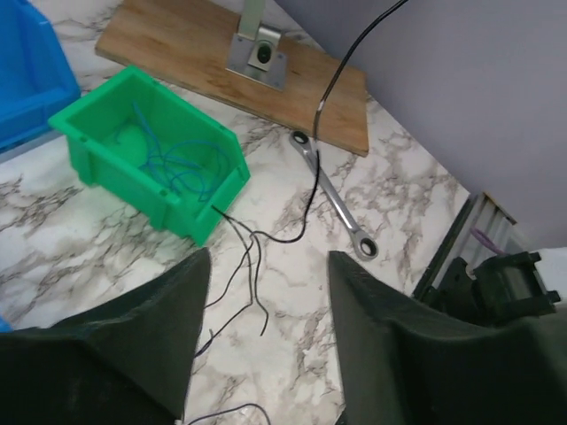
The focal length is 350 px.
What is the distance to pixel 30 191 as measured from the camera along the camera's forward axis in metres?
0.356

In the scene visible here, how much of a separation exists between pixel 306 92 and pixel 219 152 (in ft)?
0.841

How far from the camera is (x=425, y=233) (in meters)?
0.578

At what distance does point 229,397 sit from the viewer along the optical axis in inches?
13.52

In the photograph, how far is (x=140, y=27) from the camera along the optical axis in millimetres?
513

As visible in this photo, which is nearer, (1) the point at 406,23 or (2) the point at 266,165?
(2) the point at 266,165

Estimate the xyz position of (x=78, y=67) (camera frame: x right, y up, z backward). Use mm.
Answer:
(-273, 196, -451)

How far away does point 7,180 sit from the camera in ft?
1.155

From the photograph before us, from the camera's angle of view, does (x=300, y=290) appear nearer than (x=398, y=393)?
No

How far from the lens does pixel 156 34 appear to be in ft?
1.702

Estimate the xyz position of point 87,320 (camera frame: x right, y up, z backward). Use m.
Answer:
(-0.042, -0.022, -0.073)

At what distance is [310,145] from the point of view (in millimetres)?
551

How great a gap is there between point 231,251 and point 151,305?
0.337 meters

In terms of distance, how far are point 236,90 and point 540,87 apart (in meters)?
0.489

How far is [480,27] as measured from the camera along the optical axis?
0.560 m

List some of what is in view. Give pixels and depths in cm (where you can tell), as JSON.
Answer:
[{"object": "blue cable", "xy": [168, 159]}, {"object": "wooden board", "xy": [221, 62], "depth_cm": 55.0}, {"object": "green bin", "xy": [115, 168], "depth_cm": 34.1}]

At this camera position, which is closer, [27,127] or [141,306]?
[141,306]

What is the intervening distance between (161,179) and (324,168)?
0.251 meters
